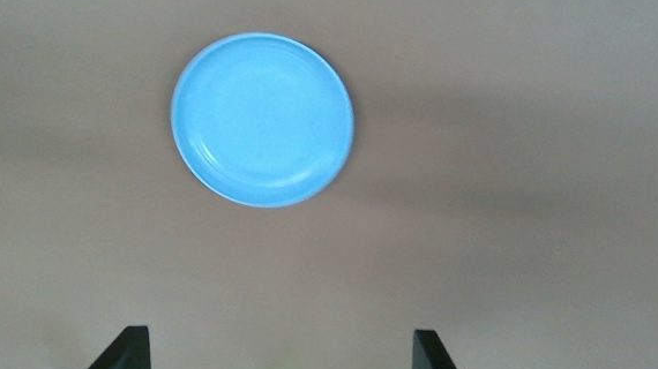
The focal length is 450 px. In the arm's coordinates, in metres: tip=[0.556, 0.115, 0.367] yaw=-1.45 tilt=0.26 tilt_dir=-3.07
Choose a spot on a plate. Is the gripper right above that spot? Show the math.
Plate: pixel (261, 110)
Going straight down, the gripper lands at: (305, 107)
Gap right in the picture ≈ -0.050 m
Gap up in the picture ≈ -0.003 m
Picture right, in the arm's axes = (cos(yaw), sin(yaw)) = (cos(-1.45), sin(-1.45)) = (0.121, -0.993)
Picture up, in the arm's axes = (-sin(yaw), cos(yaw)) = (0.993, 0.121)
Move = gap right * picture right + gap up * picture up = -0.050 * (0.121, -0.993) + (-0.003) * (0.993, 0.121) = (-0.009, 0.049) m
Goal = tip + move = (0.556, 0.115) + (-0.009, 0.049) = (0.547, 0.164) m
Distance to move = sqrt((-0.009)^2 + 0.049^2) = 0.050 m
Lined up (within 0.02 m)? 0.050 >= 0.02, so no
